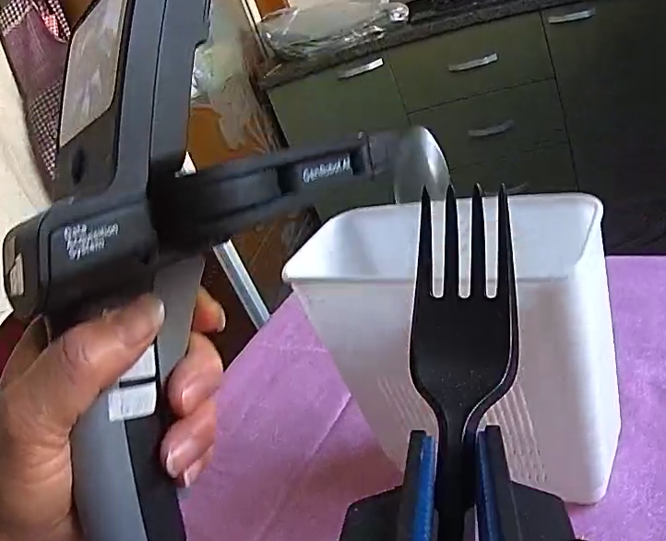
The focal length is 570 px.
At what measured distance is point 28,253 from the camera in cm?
13.8

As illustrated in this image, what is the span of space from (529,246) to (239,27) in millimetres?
1738

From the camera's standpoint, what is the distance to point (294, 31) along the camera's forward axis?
1.724 metres

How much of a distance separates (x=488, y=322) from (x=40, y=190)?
135.9 cm

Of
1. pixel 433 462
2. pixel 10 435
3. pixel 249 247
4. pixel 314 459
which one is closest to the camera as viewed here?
pixel 433 462

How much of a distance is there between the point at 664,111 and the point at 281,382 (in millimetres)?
1598

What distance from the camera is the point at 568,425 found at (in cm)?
22.9

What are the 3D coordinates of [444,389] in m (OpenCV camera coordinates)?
(0.025, 0.027, 0.125)

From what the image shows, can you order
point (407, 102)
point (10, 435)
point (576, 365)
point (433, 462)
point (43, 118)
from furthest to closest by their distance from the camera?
point (407, 102), point (43, 118), point (576, 365), point (10, 435), point (433, 462)

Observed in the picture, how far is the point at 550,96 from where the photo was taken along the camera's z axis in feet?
5.172

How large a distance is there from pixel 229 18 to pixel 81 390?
1.778 m

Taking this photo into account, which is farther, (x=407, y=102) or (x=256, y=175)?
(x=407, y=102)

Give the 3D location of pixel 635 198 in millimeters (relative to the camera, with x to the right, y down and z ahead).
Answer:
(995, -259, 1696)

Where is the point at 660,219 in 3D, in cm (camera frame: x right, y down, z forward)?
(104.9, -18.4, 162.1)

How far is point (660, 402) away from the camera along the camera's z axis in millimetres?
297

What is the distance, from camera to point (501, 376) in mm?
125

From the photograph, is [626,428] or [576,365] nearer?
[576,365]

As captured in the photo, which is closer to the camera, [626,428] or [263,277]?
[626,428]

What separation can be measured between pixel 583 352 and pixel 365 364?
0.356 ft

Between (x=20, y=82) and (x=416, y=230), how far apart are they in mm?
1316

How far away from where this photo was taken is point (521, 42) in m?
1.505

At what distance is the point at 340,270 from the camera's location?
11.55 inches

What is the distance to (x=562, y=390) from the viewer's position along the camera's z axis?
0.217 m
